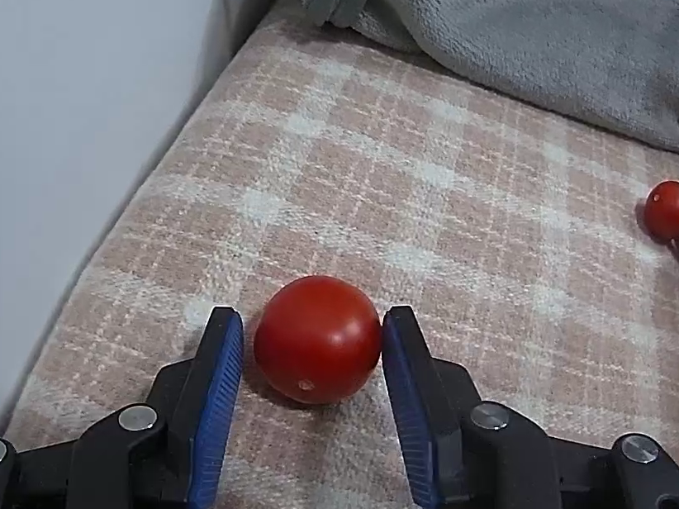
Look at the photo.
Q1. Toward the pink plaid cloth seen at (349,159): does the large red tomato seen at (317,334) go closer to the camera or farther from the camera?
A1. farther

Q2. Against the large red tomato seen at (317,334), is the pink plaid cloth seen at (349,159) down or up in the picture?
A2. up

Q3. Considering the gripper fingers open to 1 cm, is the large red tomato seen at (317,334) too wide to fit between them? True or false?
A3. true

